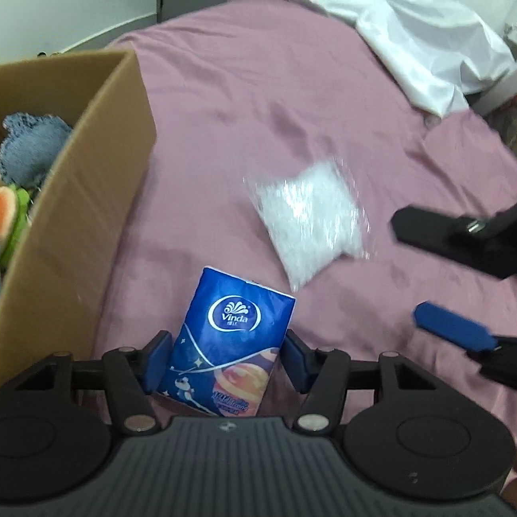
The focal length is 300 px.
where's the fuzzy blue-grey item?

It's inside the cardboard box on the left.

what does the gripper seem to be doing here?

It seems to be picking up the blue Vinda pack, which sits between its fingers.

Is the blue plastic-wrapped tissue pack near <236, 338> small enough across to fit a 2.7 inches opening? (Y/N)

Y.

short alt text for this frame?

Gripper at a blue Vinda pack on pink fabric

